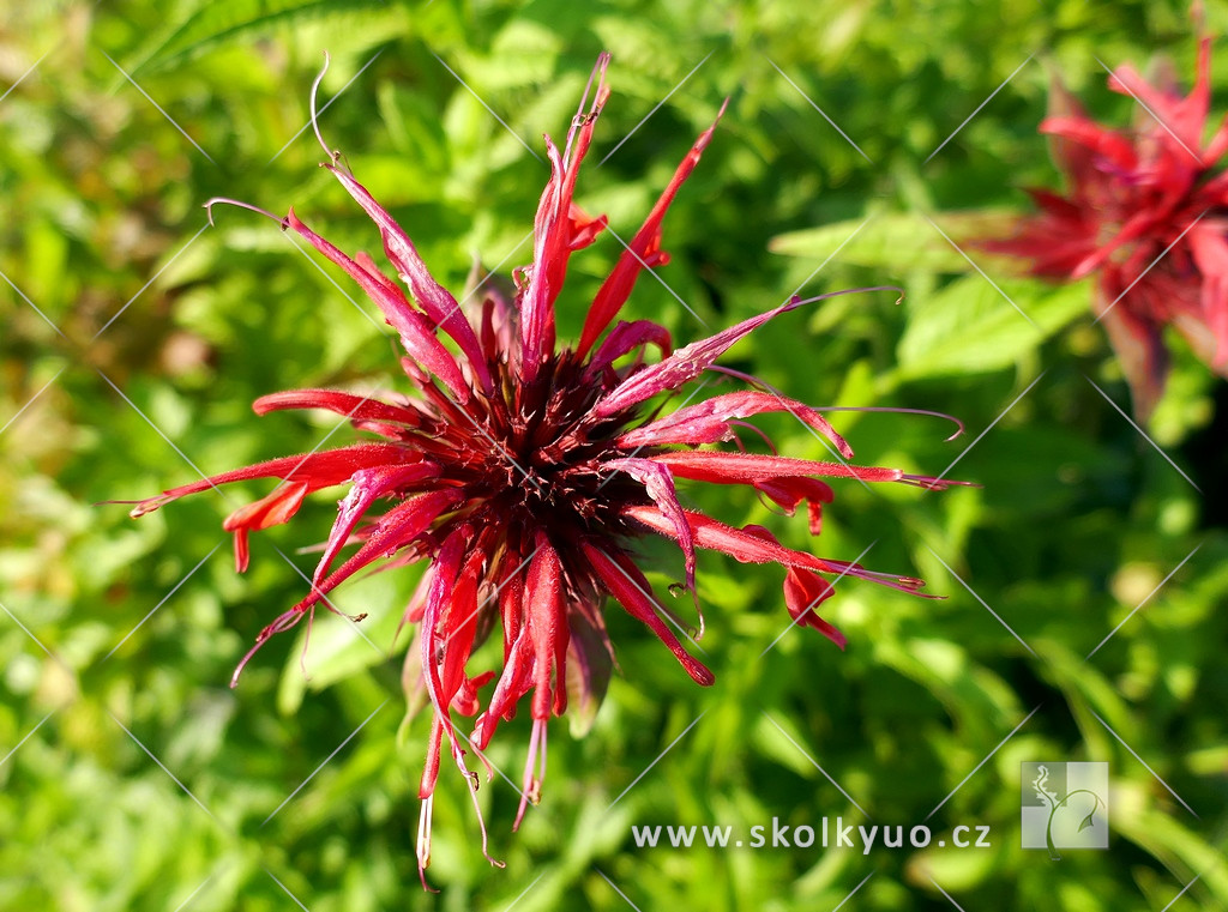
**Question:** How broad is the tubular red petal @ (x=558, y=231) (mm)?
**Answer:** 5 millimetres.

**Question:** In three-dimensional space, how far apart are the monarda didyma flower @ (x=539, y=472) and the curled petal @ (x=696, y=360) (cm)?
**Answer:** 1.7 centimetres.

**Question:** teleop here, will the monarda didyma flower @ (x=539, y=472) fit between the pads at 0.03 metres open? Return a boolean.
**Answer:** False

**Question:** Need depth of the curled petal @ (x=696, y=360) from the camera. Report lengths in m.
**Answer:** 0.101 metres.

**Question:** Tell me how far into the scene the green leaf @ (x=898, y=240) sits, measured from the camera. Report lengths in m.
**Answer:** 0.140 metres.

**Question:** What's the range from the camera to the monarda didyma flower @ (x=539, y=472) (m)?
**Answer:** 0.105 metres.

